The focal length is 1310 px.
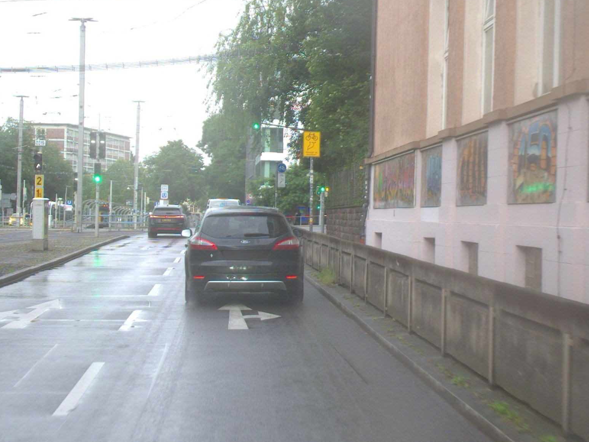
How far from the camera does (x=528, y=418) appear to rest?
851 cm

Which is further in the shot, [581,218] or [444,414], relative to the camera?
[581,218]

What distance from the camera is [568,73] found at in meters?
18.1

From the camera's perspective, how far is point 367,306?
17779 millimetres

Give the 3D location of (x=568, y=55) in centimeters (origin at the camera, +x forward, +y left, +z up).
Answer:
(1803, -377, 226)

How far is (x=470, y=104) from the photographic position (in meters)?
23.5

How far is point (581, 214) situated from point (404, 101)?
678 inches

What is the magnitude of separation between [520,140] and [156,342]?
7.47 metres

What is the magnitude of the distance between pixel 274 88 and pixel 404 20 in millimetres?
18850

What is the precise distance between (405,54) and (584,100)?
17.2 m

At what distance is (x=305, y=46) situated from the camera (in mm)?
50324

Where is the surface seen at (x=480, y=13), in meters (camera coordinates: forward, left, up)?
(23.25, -3.30, 3.66)

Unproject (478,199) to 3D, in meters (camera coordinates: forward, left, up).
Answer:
(22.29, -3.12, 0.36)

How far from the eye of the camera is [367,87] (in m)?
43.6

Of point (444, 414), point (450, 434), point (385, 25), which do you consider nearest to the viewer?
point (450, 434)

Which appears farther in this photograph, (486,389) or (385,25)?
(385,25)

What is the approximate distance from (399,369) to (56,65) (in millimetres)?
37260

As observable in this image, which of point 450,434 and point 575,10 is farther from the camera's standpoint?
point 575,10

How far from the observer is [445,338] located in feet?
40.6

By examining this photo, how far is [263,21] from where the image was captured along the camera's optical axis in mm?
54961

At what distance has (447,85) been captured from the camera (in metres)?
27.4

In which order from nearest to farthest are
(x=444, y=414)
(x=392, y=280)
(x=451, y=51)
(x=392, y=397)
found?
(x=444, y=414) < (x=392, y=397) < (x=392, y=280) < (x=451, y=51)

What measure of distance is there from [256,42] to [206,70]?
2.81 metres
